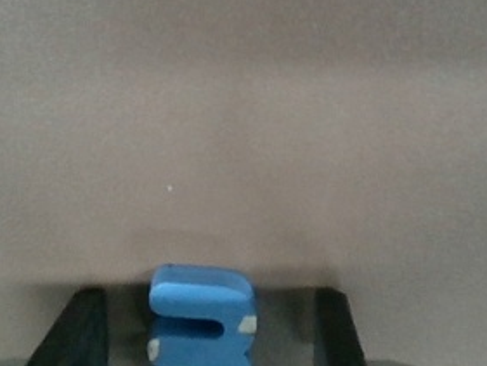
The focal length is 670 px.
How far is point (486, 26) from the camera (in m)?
0.136
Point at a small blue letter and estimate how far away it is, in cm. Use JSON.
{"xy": [200, 346], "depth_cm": 15.0}
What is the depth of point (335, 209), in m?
0.147
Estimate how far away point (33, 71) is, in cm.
13.8
